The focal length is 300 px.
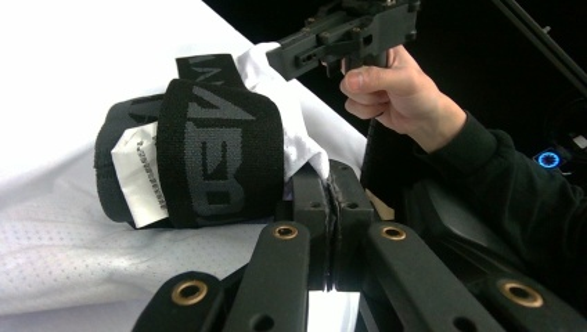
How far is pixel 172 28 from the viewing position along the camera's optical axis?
318mm

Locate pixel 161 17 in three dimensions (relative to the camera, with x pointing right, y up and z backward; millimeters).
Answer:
(-141, 159, -319)

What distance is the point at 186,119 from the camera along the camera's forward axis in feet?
0.33

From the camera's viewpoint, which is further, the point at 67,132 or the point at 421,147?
the point at 421,147

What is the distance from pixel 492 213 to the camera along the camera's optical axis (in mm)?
339

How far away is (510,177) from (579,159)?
41.17 inches

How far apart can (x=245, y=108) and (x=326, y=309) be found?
168 millimetres

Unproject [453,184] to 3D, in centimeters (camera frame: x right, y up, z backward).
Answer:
(18.9, -2.2, -35.4)

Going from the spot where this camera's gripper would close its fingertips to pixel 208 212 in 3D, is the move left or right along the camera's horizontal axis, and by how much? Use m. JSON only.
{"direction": "left", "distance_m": 0.039}

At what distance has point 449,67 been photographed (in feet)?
3.20

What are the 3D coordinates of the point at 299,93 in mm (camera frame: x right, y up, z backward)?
(8, 100, -412)

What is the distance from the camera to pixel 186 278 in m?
0.06

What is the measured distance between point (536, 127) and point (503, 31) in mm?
399

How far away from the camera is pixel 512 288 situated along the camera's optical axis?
5.5 cm

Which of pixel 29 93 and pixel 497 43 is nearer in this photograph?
pixel 29 93

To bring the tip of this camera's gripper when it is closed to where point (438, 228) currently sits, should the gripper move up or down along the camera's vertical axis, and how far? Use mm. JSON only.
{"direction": "down", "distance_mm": 56}

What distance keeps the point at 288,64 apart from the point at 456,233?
235mm

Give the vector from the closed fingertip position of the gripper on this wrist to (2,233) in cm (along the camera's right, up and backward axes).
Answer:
(-13.6, -2.2, -1.6)

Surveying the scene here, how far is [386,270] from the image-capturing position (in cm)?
6.2

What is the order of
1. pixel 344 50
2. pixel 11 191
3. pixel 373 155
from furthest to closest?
pixel 373 155 > pixel 344 50 > pixel 11 191

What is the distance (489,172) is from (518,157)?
4.2cm

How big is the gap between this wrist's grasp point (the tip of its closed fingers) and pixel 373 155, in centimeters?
31.1

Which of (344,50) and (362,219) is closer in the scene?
(362,219)

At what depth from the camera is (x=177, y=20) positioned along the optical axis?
336 millimetres

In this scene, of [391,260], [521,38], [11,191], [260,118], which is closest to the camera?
[391,260]

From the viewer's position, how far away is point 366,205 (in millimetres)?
83

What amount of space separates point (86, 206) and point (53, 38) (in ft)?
0.46
